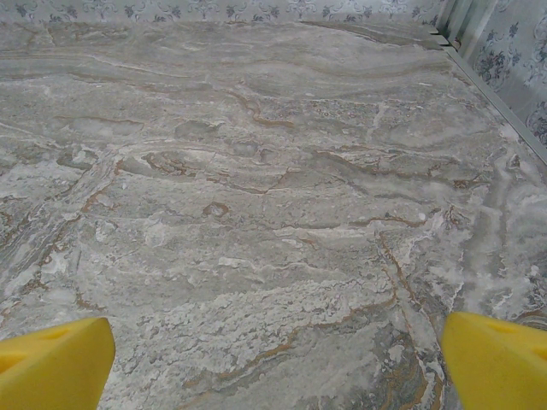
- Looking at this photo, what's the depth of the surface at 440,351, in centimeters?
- 15.0 cm
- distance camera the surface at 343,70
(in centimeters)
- 30.5 cm
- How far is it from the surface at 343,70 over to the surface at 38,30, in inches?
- 12.0 in
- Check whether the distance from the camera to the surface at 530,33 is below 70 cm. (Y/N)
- Y
